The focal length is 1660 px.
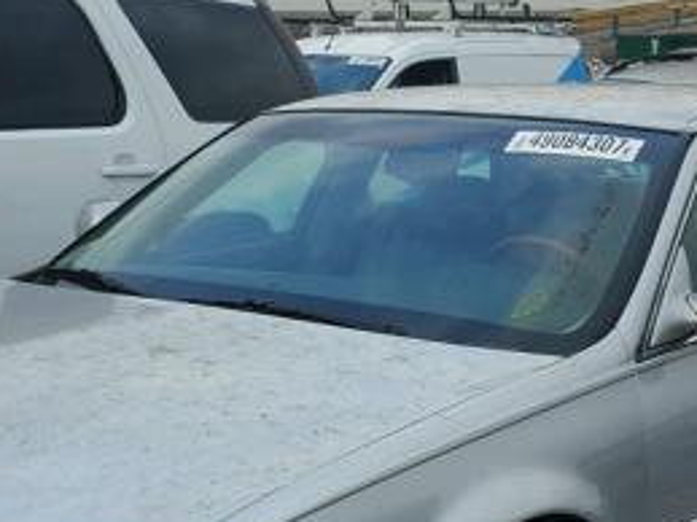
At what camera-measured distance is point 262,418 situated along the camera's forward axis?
2.97 meters

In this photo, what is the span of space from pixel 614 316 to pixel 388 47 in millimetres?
7783

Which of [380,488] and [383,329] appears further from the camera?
[383,329]

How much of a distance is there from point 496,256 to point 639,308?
360 mm

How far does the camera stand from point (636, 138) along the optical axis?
158 inches

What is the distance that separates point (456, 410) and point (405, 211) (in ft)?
3.16

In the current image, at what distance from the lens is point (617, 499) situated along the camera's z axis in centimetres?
331

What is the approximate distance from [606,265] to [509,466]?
0.75 m

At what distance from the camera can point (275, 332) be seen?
3500mm

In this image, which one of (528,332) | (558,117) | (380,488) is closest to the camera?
(380,488)

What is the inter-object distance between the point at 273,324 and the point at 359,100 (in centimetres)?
118

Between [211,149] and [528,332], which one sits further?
[211,149]

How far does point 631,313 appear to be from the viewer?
11.6ft

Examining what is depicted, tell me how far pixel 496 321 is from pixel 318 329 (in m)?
0.38

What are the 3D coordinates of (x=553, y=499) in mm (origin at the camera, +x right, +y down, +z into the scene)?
(384, 447, 3105)

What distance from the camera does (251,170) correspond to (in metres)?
4.39

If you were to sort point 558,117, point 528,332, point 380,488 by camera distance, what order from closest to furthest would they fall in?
point 380,488, point 528,332, point 558,117

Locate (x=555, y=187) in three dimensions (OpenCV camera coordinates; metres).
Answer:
(0.48, -0.17, 3.90)

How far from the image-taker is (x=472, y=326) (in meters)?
3.50

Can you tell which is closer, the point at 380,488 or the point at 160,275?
the point at 380,488

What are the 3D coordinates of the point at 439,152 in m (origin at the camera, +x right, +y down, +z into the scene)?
(0.22, -0.27, 4.10)

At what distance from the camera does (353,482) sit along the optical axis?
275cm

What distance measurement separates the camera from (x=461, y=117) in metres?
4.24
